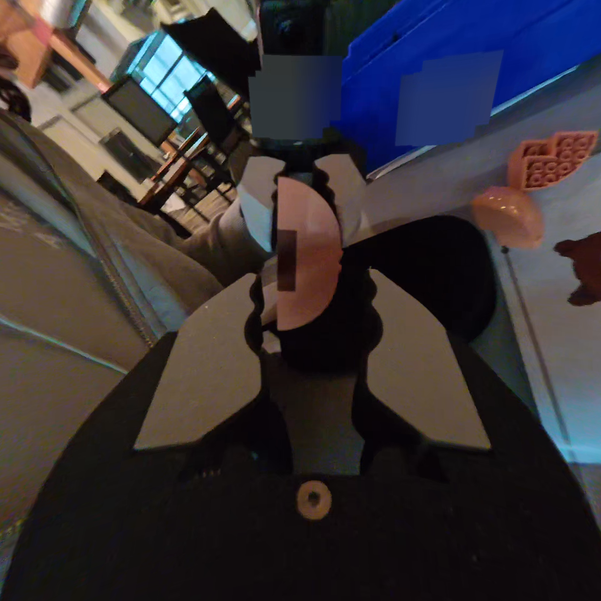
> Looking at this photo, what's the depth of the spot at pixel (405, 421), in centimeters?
approx. 6.4cm
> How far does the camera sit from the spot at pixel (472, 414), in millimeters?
approx. 66mm
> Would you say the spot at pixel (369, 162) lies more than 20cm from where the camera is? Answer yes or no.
yes
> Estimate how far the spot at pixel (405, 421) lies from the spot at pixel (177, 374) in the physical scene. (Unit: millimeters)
approx. 58mm
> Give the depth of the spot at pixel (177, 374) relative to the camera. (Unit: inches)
approx. 3.1in
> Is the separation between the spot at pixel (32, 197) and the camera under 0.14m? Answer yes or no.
no
